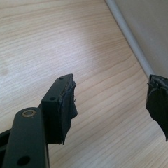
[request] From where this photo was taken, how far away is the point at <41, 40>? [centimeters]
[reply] Approximately 14.5 cm
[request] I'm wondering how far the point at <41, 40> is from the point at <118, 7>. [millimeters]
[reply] Approximately 90 mm
